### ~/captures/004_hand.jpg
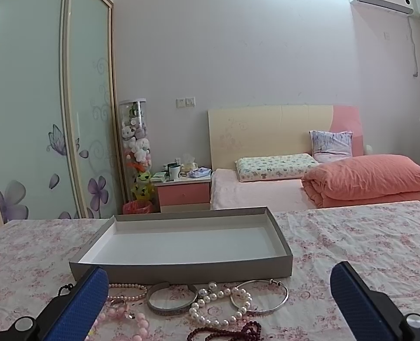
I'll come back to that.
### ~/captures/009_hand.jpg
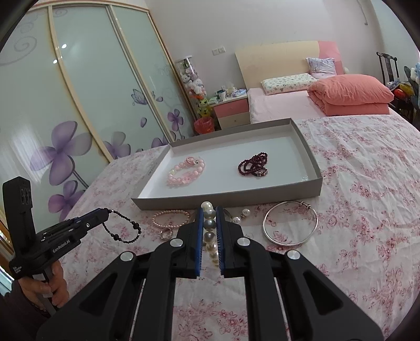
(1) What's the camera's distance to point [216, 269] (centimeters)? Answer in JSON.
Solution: {"value_cm": 17}
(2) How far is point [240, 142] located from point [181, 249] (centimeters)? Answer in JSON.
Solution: {"value_cm": 33}
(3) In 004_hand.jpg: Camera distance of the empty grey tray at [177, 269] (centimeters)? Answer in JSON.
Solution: {"value_cm": 34}
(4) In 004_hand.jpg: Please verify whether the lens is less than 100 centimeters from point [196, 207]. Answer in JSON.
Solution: {"value": false}
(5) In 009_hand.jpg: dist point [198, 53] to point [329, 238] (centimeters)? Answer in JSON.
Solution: {"value_cm": 241}
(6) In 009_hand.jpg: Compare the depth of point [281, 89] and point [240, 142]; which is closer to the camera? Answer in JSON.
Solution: {"value": "point [240, 142]"}
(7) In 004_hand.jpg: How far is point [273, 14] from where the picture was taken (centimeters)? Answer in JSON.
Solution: {"value_cm": 225}
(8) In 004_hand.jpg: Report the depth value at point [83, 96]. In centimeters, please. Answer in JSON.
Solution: {"value_cm": 183}
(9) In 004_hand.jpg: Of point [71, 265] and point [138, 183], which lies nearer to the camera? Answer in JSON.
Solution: {"value": "point [71, 265]"}
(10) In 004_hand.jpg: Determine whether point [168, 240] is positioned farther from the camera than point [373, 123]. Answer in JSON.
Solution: {"value": false}
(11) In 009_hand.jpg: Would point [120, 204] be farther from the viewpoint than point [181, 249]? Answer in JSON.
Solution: {"value": true}
